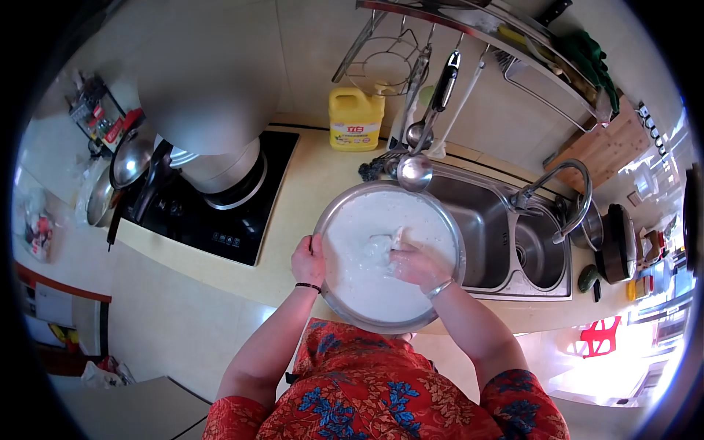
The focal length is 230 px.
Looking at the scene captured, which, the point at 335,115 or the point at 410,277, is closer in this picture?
the point at 410,277

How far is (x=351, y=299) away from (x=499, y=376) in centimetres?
32.4

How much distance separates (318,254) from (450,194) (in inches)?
23.56

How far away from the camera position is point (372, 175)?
0.629m

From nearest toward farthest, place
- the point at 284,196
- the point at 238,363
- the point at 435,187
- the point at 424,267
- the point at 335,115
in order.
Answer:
the point at 238,363
the point at 424,267
the point at 335,115
the point at 284,196
the point at 435,187

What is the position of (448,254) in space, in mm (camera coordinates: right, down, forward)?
(214, 76, 495)

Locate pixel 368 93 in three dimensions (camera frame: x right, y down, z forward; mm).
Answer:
(30, -321, 501)

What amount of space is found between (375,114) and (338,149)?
6.61 inches

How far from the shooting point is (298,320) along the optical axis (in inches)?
14.15

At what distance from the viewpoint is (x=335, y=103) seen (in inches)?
20.30

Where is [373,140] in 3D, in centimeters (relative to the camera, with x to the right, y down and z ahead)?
(4.9, -24.0, 64.2)

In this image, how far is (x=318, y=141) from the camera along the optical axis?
0.687 metres

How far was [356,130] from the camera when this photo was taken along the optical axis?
581mm

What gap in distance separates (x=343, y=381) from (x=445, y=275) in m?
0.266

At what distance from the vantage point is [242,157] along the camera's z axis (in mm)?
468

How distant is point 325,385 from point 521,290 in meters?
0.676

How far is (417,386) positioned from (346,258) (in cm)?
30.6

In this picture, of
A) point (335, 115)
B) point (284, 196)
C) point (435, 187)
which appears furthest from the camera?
point (435, 187)

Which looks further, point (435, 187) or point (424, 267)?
point (435, 187)

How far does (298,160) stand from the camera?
0.669 m

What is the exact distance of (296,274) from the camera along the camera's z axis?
0.425 m

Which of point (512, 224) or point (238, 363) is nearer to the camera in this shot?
point (238, 363)

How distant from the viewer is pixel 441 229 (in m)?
0.512
